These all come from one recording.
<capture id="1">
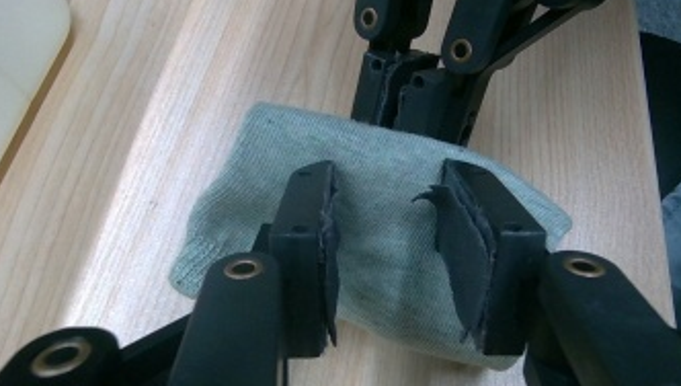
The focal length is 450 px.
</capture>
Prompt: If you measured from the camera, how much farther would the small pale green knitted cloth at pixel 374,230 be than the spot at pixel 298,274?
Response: 2.2 centimetres

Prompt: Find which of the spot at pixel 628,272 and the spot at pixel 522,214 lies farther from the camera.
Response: the spot at pixel 628,272

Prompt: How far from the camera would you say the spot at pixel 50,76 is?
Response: 18.1 centimetres

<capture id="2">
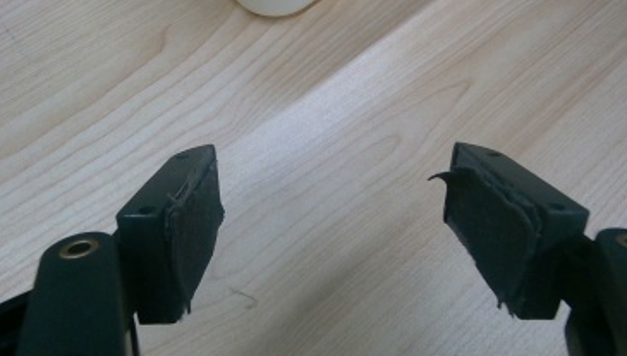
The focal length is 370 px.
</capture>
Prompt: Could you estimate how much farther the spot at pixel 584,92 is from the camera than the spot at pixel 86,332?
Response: 12.9 centimetres

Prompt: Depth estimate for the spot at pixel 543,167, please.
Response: 16.8 centimetres

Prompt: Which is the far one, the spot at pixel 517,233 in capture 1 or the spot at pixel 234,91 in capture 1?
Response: the spot at pixel 234,91 in capture 1

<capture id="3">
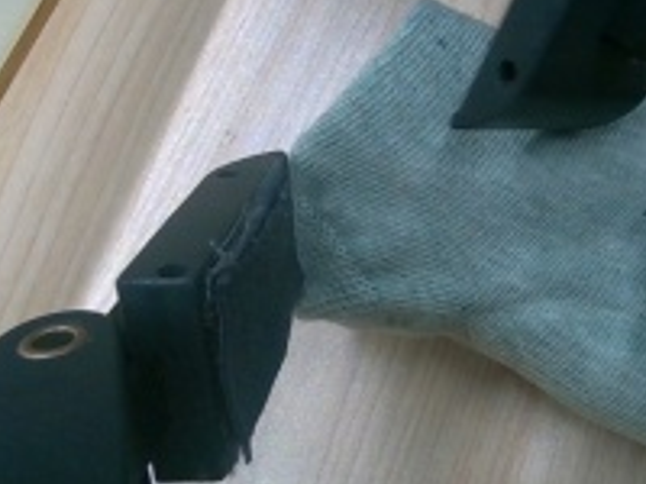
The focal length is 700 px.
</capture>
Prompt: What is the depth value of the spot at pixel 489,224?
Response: 9.5 centimetres

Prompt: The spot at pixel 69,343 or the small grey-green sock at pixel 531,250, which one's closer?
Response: the spot at pixel 69,343

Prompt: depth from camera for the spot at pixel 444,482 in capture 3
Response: 11.8 centimetres

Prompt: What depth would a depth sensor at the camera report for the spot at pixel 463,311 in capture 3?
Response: 9.6 centimetres

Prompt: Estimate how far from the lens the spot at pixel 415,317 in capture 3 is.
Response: 9.8 centimetres

